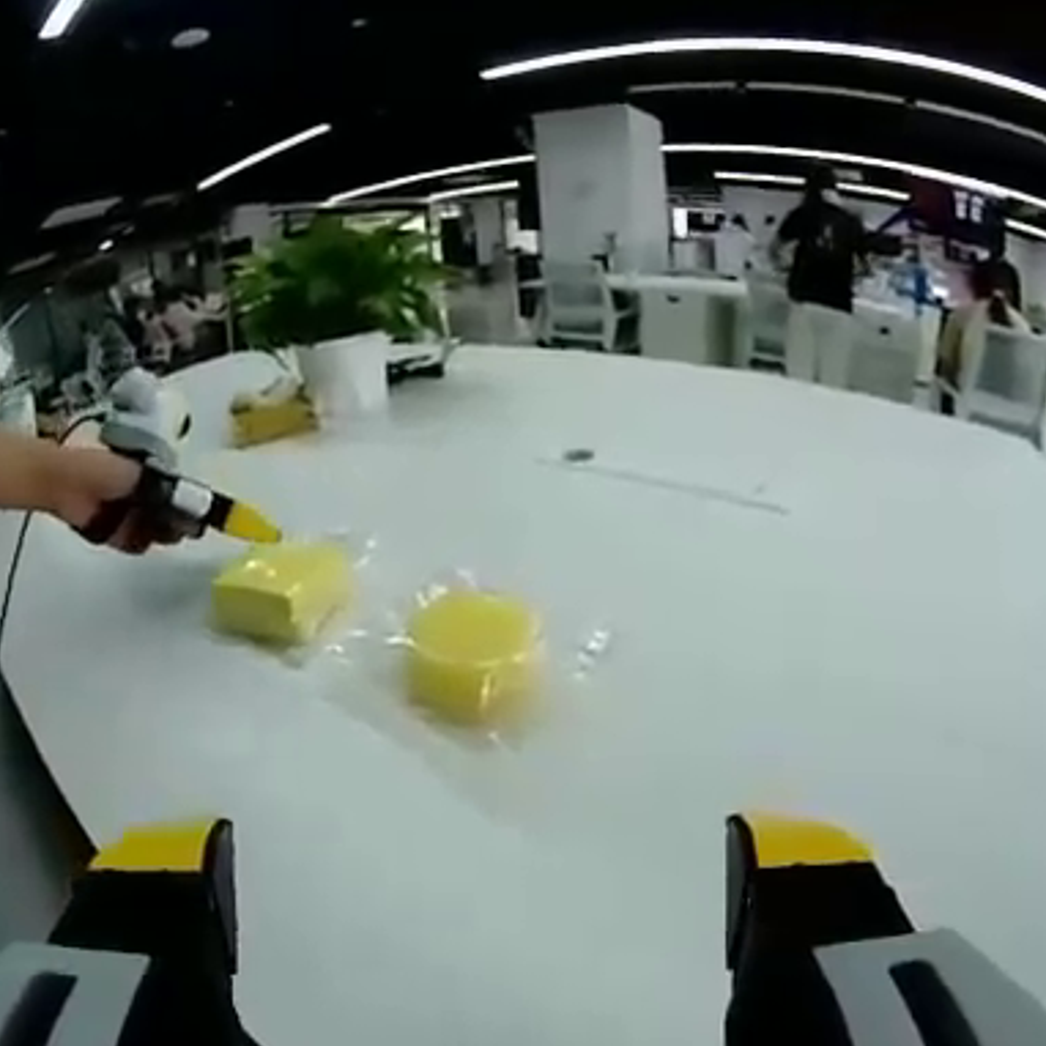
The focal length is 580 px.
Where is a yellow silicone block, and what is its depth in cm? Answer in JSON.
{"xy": [469, 642], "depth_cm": 32.5}
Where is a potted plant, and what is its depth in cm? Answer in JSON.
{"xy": [338, 291], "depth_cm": 76.6}
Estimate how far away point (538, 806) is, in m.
0.269
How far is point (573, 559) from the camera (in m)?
0.464
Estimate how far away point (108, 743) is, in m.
0.318
